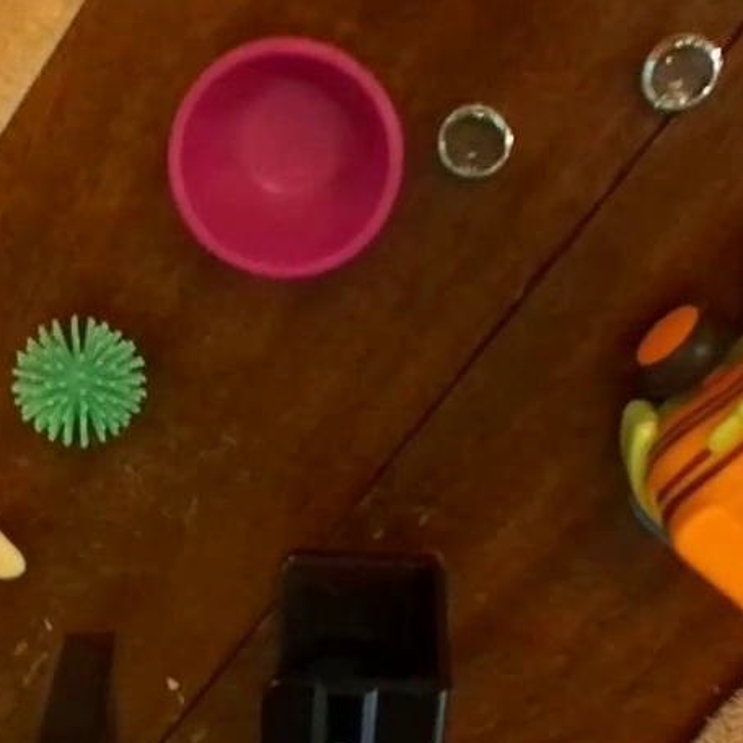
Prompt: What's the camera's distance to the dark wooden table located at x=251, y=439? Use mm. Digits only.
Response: 386

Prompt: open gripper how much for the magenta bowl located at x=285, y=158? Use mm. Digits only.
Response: 60

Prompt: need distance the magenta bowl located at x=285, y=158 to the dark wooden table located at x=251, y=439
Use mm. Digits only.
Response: 93

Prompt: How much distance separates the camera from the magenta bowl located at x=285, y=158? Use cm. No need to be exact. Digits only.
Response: 33

